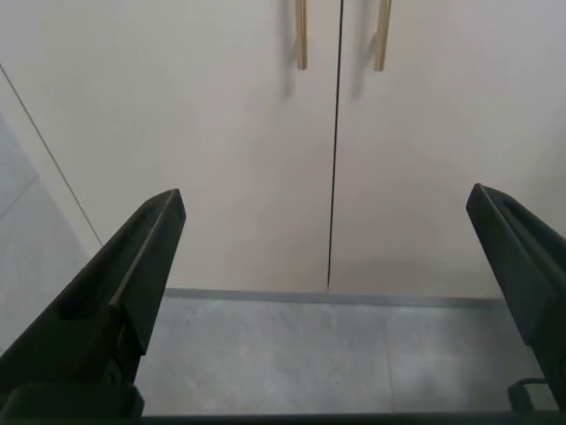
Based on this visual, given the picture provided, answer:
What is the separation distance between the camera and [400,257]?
2.302 feet

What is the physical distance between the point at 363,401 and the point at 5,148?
69.4 centimetres

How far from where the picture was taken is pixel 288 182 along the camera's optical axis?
1.989ft

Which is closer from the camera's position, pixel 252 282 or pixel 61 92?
pixel 61 92

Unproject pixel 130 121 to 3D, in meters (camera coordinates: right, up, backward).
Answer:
(-0.220, 0.132, -0.561)

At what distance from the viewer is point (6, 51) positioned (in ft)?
1.677

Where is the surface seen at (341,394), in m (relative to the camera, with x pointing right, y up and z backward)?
(0.099, -0.310, -0.643)

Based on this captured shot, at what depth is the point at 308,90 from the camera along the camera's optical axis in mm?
500

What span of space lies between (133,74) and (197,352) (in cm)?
47.7

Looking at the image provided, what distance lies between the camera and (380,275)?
741 mm

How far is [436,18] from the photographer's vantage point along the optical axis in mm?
431

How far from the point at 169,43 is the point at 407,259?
0.524 meters

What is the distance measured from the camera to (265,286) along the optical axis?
789mm

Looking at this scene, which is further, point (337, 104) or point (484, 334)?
point (484, 334)

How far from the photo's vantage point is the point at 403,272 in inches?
28.70

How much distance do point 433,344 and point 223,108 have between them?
0.548 metres

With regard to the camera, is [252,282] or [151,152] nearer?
[151,152]

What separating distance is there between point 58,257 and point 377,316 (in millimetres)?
597

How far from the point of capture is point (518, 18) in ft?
1.367

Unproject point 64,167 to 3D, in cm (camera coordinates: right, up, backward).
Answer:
(-35.8, 7.4, -63.9)

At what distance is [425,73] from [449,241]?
1.037 feet
